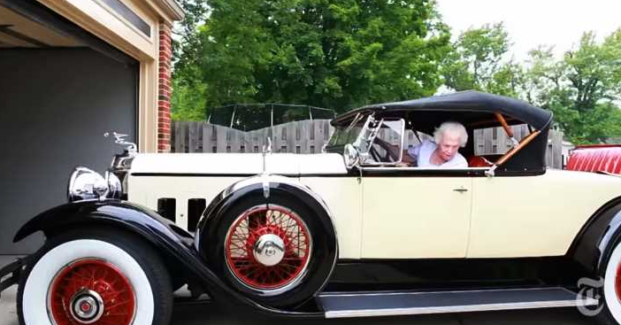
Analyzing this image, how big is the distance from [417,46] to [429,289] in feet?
41.6

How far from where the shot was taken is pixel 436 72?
58.4 ft

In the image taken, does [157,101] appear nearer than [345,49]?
Yes

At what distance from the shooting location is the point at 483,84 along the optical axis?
36783mm

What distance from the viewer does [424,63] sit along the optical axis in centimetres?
1710

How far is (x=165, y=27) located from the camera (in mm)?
6221

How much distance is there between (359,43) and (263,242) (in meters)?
12.4

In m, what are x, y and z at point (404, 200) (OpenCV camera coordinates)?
(0.64, 0.26, 3.27)

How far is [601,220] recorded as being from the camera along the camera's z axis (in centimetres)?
341

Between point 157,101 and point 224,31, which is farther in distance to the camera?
point 224,31

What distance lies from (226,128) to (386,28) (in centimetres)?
958

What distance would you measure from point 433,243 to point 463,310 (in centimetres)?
50

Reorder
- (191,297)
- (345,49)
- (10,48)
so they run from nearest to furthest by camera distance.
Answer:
(191,297), (10,48), (345,49)

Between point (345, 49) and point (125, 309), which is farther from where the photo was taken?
point (345, 49)

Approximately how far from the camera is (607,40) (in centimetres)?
3217

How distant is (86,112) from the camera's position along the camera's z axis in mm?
5918

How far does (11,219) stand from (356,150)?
15.8 ft

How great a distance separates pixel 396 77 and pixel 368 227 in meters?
12.7

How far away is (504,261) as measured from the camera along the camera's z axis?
11.4 feet

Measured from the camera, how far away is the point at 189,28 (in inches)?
402

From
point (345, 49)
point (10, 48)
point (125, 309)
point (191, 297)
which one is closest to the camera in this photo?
point (125, 309)

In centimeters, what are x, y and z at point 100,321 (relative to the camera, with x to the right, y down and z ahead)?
(-123, 93, 281)

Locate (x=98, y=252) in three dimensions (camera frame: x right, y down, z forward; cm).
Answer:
(-123, 53, 280)
